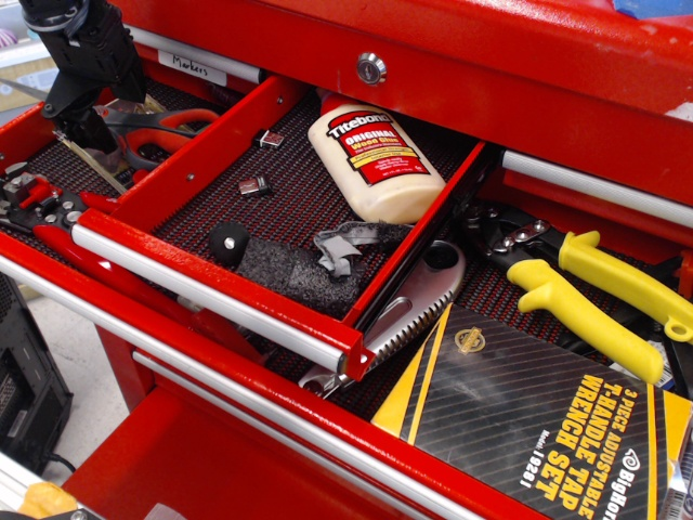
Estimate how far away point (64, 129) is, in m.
0.44
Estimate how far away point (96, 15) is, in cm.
40.7
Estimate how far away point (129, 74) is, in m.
0.44
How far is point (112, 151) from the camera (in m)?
0.49
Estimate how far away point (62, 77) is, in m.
0.44
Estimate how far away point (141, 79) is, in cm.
50.0
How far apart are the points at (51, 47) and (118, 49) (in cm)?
4.2
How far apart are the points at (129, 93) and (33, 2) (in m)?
0.12
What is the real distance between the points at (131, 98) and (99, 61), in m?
0.10
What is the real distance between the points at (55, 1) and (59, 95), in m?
0.06
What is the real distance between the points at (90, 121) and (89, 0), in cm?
7.8
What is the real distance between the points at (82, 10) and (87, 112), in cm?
6.8
